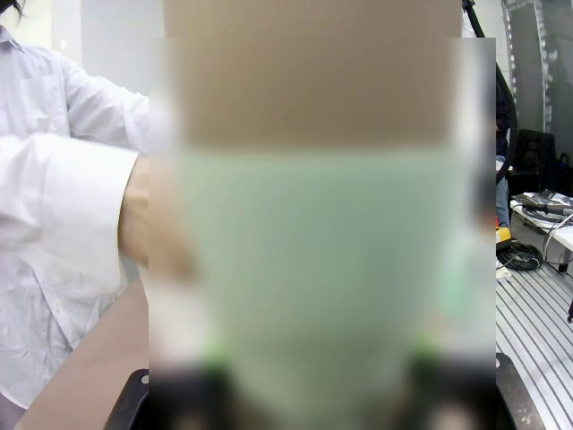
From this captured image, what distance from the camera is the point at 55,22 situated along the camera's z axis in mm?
1418

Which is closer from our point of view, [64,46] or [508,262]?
[508,262]

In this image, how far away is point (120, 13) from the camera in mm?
1793

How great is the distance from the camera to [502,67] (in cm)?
299.6

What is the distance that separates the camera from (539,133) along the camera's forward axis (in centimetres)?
200.7

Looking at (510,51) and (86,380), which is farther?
(510,51)

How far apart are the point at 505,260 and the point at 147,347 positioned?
935 mm

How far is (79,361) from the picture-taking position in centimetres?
41.1

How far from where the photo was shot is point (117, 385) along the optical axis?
0.368 meters

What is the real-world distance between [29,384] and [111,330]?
0.225 metres

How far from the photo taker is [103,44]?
1.689 m

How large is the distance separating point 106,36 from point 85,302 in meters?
2.007

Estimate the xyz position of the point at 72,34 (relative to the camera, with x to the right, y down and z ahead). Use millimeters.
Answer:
(-1325, -1151, 1455)

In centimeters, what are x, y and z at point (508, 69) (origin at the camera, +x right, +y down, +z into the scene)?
(268.2, -183.5, 298.8)

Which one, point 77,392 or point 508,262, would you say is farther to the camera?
point 508,262

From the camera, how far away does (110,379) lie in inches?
14.93

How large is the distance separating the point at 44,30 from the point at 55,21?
114 mm

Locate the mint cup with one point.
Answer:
(312, 288)
